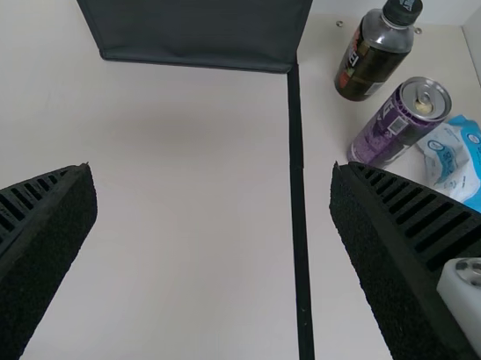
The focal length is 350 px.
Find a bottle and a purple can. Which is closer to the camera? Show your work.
Bottle: pixel (379, 54), depth ≈ 43.4 cm
Purple can: pixel (392, 129), depth ≈ 37.6 cm
Compare the depths: 37.6 < 43.4
Closer to the camera: purple can
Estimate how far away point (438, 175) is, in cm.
46.1
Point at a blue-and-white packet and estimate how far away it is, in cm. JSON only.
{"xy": [462, 164], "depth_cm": 42.6}
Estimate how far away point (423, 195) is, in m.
0.087
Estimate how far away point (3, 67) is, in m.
0.510
